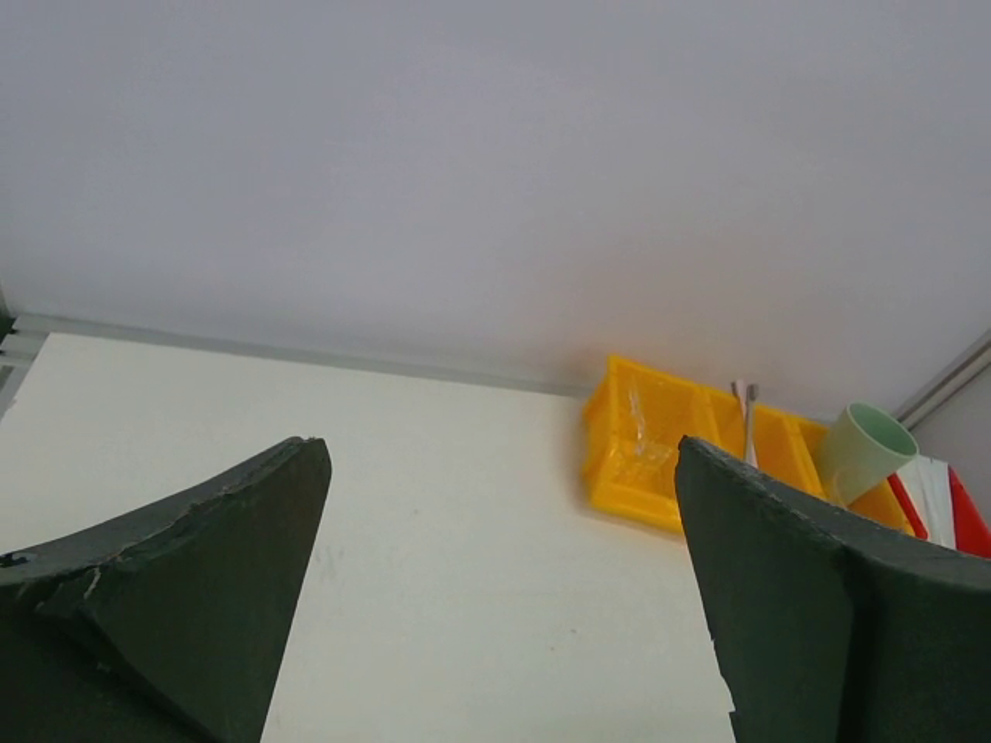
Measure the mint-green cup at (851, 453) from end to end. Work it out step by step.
Physical size ≈ 10.9 cm
Opposite edges: (820, 477), (895, 421)
Size in the image = √((895 - 820)² + (477 - 421)²) = 94 px
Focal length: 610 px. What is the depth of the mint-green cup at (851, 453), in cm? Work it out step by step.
Distance = focal length · physical size / size in the image = 610 · 10.9 / 94 = 70.7 cm
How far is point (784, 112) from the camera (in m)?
0.556
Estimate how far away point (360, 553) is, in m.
0.517
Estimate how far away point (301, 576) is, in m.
0.134
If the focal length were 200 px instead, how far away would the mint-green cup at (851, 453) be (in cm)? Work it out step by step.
Distance = focal length · physical size / size in the image = 200 · 10.9 / 94 = 23.2 cm
